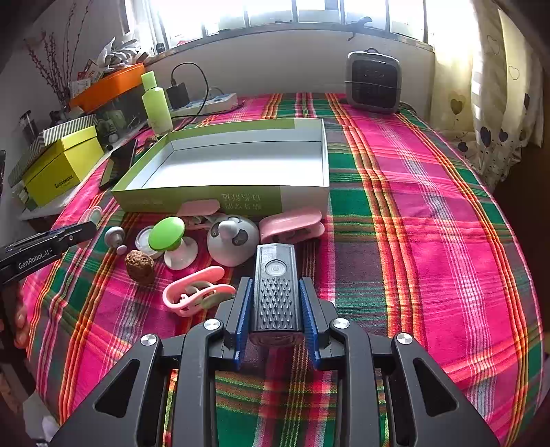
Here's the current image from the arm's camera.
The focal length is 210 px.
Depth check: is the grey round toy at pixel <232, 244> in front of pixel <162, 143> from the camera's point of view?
yes

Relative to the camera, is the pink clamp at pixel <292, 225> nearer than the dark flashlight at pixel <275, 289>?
no

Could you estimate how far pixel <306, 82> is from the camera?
around 51.1 centimeters

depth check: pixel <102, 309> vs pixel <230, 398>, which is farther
pixel <102, 309>

